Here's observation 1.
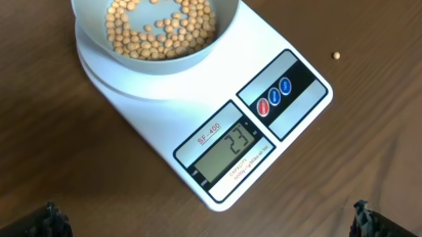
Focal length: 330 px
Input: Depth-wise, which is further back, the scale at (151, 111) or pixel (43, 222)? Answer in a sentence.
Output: That would be the scale at (151, 111).
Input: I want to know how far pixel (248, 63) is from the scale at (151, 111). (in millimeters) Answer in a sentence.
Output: It comes to 94 millimeters.
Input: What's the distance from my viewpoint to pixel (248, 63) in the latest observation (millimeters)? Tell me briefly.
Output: Maybe 290 millimeters.
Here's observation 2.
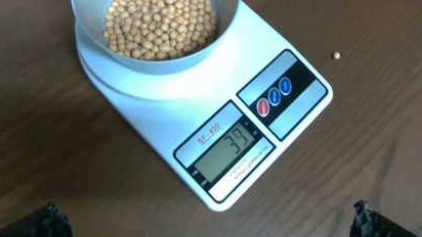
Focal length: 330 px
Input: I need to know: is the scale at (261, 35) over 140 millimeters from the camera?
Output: Yes.
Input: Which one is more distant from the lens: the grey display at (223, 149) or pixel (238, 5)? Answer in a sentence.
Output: The grey display at (223, 149) is the more distant one.
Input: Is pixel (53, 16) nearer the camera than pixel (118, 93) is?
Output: No.
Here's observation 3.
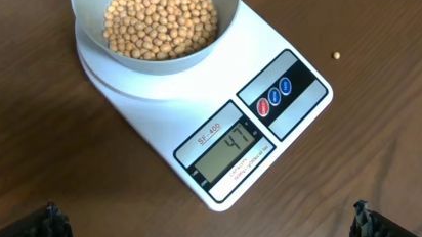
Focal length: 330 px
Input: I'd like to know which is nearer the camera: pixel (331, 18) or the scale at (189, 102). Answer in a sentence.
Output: The nearer one is the scale at (189, 102).
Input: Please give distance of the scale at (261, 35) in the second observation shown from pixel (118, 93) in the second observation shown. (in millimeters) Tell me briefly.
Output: About 136 millimeters, straight-line.
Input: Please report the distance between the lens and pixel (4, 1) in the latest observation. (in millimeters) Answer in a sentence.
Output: I'd estimate 319 millimeters.
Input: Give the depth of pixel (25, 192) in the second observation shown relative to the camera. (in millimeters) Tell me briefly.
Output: Roughly 265 millimeters from the viewpoint.
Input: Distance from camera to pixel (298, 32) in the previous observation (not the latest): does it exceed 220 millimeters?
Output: Yes.
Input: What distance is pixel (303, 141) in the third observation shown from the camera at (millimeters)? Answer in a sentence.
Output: It's 296 millimeters away.
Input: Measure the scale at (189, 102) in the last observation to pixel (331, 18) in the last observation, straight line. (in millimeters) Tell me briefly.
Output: About 180 millimeters apart.
